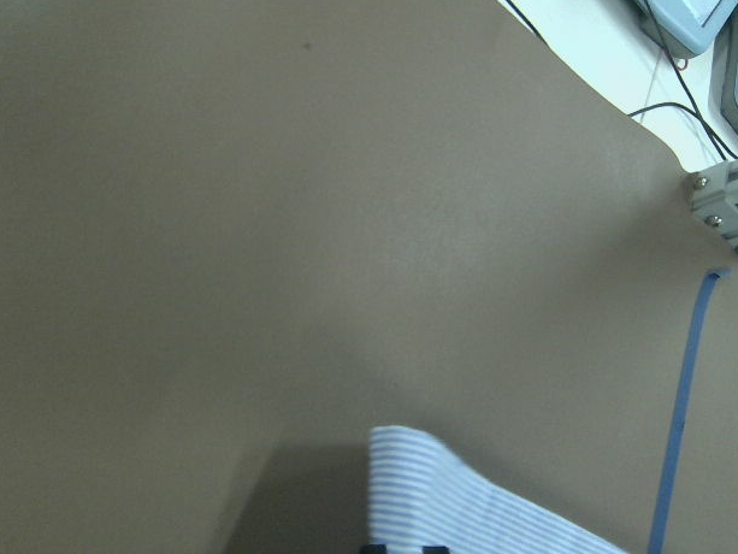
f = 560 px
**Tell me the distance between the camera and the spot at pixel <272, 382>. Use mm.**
211 mm

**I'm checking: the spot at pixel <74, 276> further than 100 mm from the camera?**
yes

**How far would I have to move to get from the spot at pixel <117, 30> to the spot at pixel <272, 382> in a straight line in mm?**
151 mm

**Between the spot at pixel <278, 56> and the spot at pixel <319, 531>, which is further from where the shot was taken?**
the spot at pixel <278, 56>

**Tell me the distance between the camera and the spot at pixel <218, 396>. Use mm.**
201 mm

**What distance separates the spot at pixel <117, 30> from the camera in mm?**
220 mm

